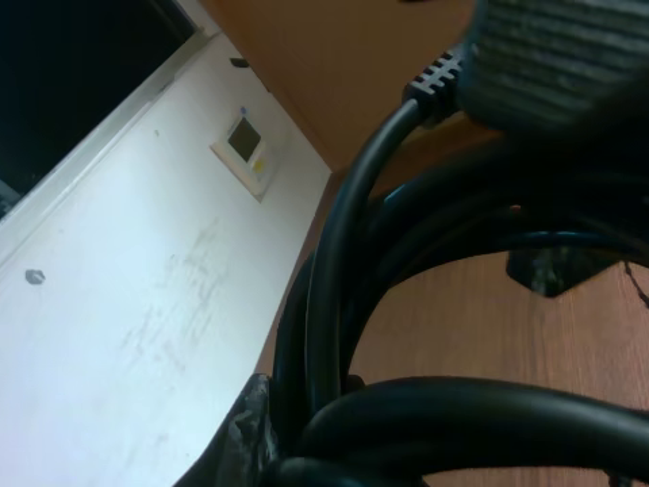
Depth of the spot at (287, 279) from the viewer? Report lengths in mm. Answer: approximately 798 millimeters
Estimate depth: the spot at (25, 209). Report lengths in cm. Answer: approximately 50 centimeters
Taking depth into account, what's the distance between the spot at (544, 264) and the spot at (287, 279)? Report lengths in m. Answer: approximately 0.69 meters
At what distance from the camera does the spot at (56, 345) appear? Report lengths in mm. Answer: approximately 475 millimeters
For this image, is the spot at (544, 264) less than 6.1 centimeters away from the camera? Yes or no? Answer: no
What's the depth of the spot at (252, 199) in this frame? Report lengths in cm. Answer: approximately 78 centimeters
